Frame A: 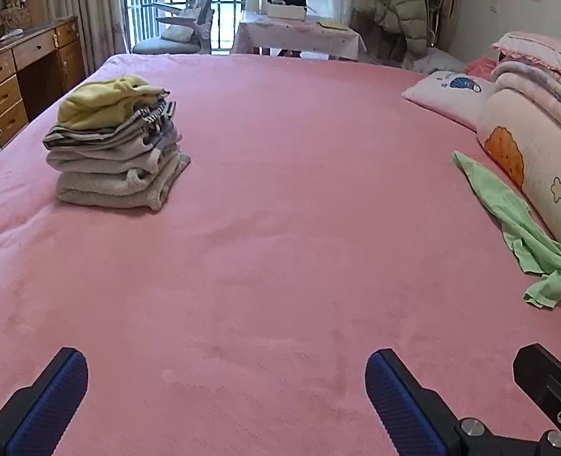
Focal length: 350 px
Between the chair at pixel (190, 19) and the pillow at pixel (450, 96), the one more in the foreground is the pillow.
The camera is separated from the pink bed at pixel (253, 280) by 0.526 m.
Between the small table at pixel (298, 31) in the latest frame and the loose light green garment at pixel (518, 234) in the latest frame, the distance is 1.535 m.
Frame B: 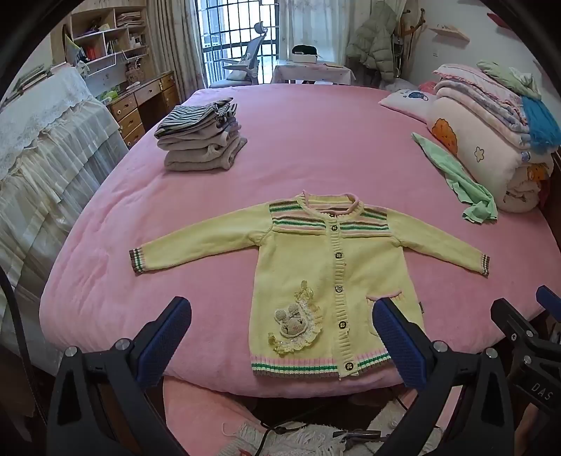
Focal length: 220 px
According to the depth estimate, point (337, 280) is 0.377 m from the camera.
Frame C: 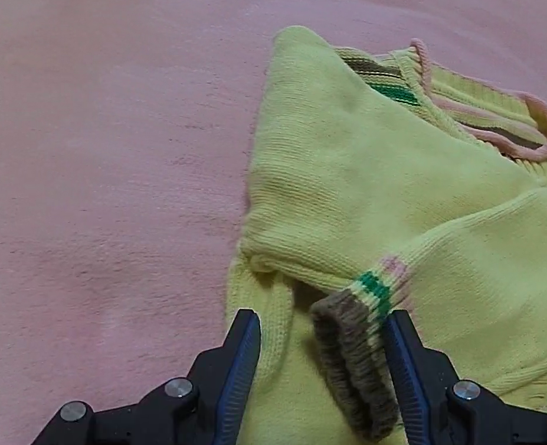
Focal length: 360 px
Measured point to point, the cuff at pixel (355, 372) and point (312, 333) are 0.025 m apart.
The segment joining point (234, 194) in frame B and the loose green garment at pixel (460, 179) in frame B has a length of 0.771 m.
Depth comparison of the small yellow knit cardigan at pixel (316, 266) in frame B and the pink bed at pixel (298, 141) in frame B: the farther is the pink bed.
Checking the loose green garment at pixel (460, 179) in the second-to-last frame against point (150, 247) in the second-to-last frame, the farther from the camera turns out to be the loose green garment at pixel (460, 179) in the second-to-last frame.
